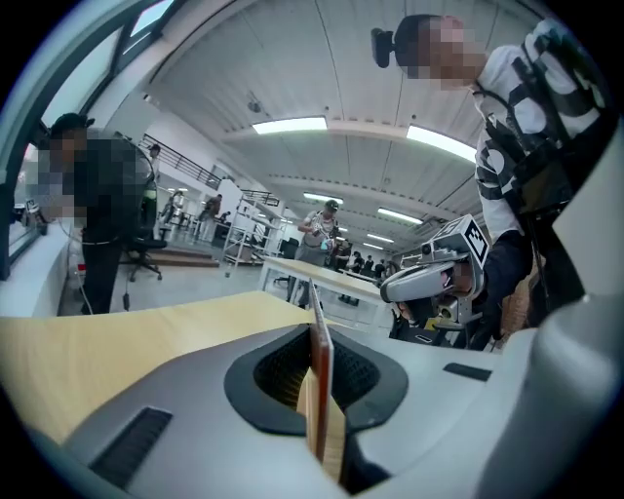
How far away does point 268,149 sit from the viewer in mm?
2871

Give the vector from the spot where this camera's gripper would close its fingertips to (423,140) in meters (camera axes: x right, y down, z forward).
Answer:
(1.309, -1.361, 1.121)

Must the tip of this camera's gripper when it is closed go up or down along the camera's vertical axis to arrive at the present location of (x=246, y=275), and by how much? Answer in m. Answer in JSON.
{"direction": "down", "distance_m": 0.470}

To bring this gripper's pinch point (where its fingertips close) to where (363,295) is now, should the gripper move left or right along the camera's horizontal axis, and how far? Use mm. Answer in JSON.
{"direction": "right", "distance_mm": 332}

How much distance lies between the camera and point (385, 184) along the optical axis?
9.826 ft

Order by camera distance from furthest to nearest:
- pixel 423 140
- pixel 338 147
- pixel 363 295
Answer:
pixel 338 147 > pixel 423 140 > pixel 363 295

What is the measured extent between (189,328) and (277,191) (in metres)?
4.979

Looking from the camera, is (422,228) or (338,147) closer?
(338,147)

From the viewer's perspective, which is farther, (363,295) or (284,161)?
(284,161)

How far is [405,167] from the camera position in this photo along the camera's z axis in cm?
221.6

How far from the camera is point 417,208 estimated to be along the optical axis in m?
3.124

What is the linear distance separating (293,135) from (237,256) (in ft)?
9.973

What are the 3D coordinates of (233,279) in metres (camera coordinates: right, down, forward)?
(-1.480, 0.517, 2.612)

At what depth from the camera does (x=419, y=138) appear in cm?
123.2

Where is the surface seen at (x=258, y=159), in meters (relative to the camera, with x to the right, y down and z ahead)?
(-1.351, -2.414, 3.345)

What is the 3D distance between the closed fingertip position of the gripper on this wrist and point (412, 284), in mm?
124

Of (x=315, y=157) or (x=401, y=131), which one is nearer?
(x=401, y=131)

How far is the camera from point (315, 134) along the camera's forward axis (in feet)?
7.086

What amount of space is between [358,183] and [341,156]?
100.3 centimetres

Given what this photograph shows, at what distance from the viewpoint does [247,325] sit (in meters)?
0.232

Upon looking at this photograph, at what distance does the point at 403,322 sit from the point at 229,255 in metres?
3.954

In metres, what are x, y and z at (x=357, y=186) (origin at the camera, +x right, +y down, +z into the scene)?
(1.189, -1.689, 3.519)

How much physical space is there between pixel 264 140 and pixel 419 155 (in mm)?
2914

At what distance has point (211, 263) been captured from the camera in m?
2.712

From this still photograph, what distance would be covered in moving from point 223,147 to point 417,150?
12.737ft

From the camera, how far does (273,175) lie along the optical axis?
13.608 feet

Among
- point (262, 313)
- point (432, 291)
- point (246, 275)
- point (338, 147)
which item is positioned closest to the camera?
point (432, 291)
